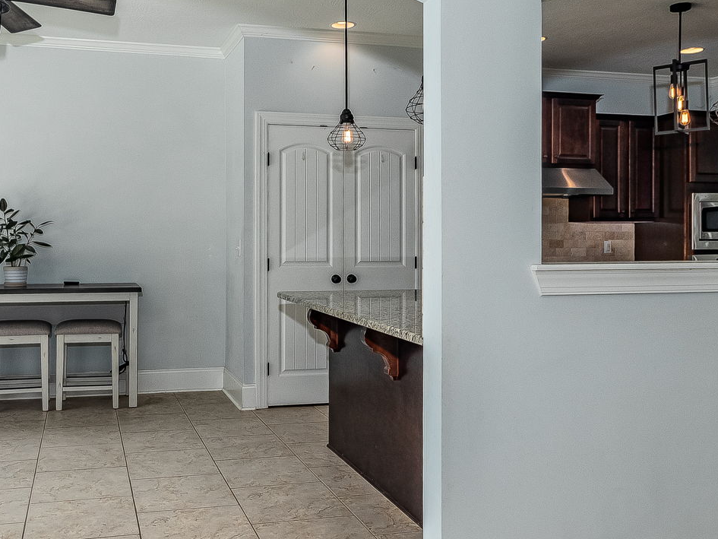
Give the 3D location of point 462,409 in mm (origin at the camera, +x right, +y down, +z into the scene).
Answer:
(295, 411, 2382)

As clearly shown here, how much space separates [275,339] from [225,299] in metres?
0.68

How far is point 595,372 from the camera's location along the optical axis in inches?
100

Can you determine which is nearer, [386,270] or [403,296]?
[403,296]

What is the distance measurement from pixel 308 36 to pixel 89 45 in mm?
1568

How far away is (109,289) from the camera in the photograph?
5.13 metres

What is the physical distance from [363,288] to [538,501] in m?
3.18

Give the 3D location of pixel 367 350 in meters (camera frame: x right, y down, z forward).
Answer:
(0.03, 0.38, 3.77)

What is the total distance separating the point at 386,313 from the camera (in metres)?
3.29

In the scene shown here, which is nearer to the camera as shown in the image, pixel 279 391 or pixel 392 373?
pixel 392 373

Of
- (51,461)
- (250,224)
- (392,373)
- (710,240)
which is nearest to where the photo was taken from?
(392,373)

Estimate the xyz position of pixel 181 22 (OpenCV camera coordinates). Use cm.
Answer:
(-116, -161, 493)

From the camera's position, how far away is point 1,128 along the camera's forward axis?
5192 millimetres

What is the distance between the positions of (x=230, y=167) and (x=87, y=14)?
145 cm

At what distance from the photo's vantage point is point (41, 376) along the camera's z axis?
5264 millimetres

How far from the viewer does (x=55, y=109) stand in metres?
5.29

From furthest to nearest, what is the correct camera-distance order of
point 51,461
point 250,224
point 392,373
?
1. point 250,224
2. point 51,461
3. point 392,373

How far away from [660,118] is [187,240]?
3871mm

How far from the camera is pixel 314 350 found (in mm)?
5457

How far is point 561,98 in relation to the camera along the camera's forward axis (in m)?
6.27

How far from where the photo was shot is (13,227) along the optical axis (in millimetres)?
5141

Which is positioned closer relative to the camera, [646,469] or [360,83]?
[646,469]

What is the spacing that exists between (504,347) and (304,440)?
7.74 feet
